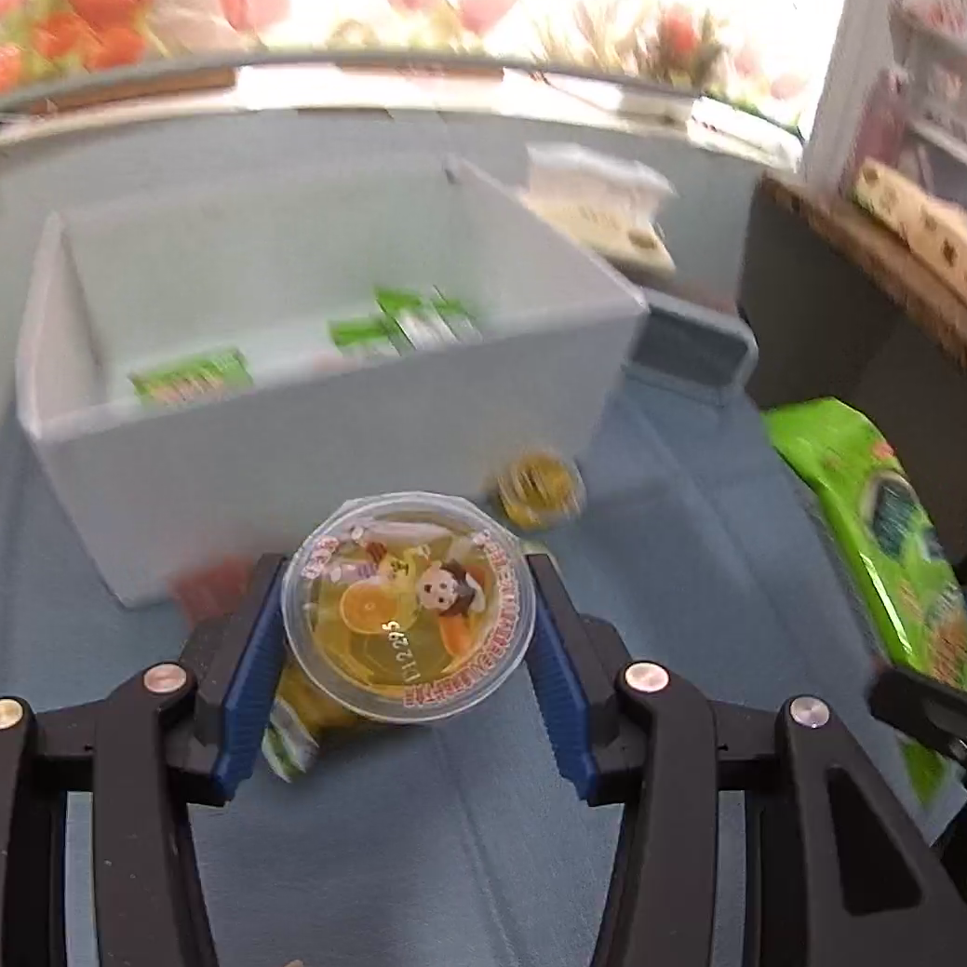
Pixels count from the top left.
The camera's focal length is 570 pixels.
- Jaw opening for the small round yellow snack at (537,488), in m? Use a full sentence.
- The width across the small round yellow snack at (537,488) works out to 0.047 meters.
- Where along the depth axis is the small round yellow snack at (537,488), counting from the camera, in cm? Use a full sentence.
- The range from the camera to the small round yellow snack at (537,488) is 29.6 centimeters.
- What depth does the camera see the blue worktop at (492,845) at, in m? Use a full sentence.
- In camera coordinates, the blue worktop at (492,845) has a depth of 0.189 meters.
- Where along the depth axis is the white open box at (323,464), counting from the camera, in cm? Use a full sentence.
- The white open box at (323,464) appears at a camera distance of 24.4 centimeters.
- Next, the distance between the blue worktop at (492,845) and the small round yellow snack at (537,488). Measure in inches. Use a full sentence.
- The 3D distance between the blue worktop at (492,845) and the small round yellow snack at (537,488) comes to 7.1 inches.
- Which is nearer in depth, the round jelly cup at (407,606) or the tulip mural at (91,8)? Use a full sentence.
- Between the round jelly cup at (407,606) and the tulip mural at (91,8), the one that comes first in depth is the round jelly cup.
